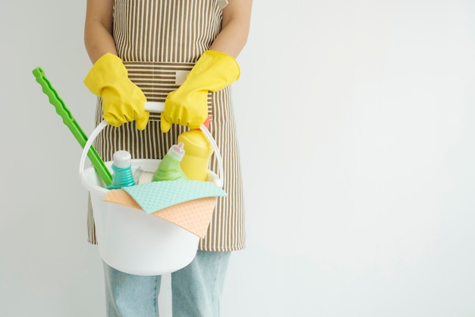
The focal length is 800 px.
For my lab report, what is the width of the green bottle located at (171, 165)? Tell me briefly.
0.3 ft, roughly.
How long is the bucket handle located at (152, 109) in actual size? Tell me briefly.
Roughly 0.9 ft.
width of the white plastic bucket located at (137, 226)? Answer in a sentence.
It measures about 1.0 ft.
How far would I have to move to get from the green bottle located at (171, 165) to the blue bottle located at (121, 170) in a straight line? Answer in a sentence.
I'd say 0.3 ft.
